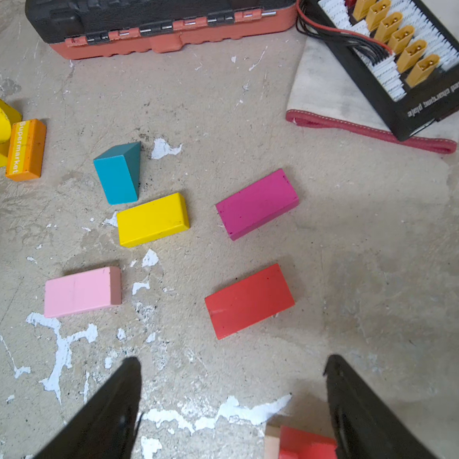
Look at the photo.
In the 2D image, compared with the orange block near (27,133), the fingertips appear lower.
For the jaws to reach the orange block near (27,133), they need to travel 0.204 m to the left, 0.038 m up and 0.222 m forward.
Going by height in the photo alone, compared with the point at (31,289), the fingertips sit lower.
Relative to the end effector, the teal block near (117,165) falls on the left.
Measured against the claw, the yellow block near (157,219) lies left.
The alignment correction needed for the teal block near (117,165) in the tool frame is 0.095 m to the left and 0.023 m up.
